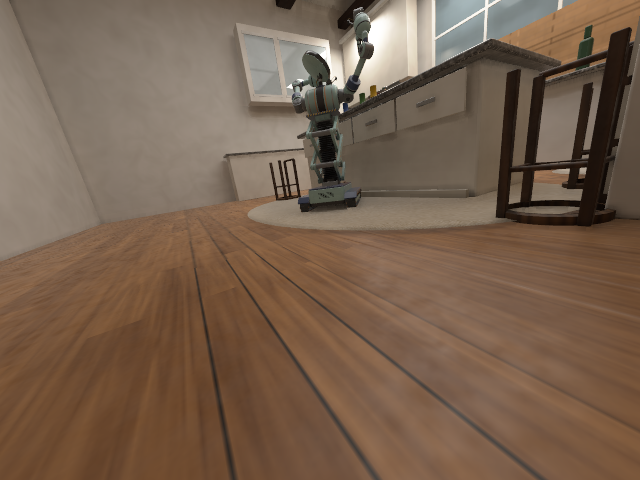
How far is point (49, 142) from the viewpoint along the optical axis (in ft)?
10.31

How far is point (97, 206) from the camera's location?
4.04 m

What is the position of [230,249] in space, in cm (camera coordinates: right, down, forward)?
(-47.5, 5.0, 120.2)

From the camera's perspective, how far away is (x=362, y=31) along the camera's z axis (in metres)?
1.67

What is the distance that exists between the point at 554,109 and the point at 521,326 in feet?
11.77

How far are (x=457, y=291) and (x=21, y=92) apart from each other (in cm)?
505.8

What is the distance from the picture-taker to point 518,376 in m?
0.32

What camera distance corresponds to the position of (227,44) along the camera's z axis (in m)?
4.63

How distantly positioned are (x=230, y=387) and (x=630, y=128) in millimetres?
1428

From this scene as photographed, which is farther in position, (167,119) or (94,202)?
(167,119)

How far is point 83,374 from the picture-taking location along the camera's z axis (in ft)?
1.47

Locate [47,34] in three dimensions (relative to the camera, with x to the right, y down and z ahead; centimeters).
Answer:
(-413.2, -311.6, 343.4)

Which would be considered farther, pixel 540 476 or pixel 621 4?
pixel 621 4

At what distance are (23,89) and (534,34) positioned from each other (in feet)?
21.98

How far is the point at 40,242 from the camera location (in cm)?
234.9

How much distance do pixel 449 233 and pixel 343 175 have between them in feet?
4.46

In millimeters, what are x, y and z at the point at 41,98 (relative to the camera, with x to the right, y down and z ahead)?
(-4052, -2059, 3295)

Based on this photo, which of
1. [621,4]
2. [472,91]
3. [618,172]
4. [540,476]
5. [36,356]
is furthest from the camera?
[621,4]

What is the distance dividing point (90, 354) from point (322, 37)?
24.199 feet

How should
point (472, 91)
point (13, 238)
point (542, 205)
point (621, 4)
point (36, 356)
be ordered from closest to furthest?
point (36, 356), point (542, 205), point (472, 91), point (13, 238), point (621, 4)

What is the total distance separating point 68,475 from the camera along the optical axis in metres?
0.28

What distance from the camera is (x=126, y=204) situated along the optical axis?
423.9 centimetres

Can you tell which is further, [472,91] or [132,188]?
[132,188]
